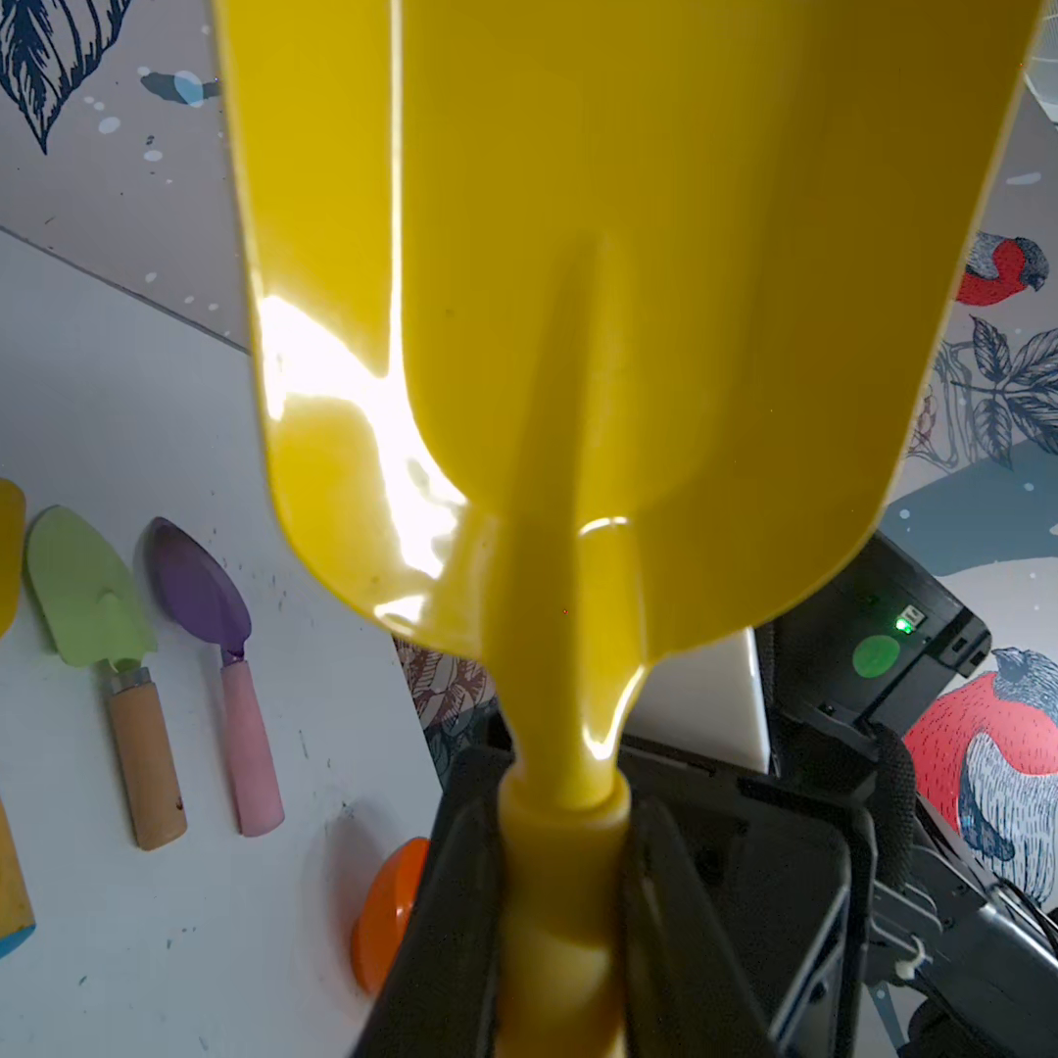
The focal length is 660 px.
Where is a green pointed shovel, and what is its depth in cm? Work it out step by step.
Pixel: (89, 606)
Endpoints: (50, 508), (184, 830)
Size in pixels = sqrt((184 - 50)^2 + (830 - 508)^2) = 349 px
Physical size: about 18.8 cm
Depth = focal length * physical size / size in pixels = 660 * 18.8 / 349 = 35.6 cm
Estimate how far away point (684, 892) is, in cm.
7.5
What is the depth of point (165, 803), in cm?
35.5
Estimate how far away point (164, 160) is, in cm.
50.7
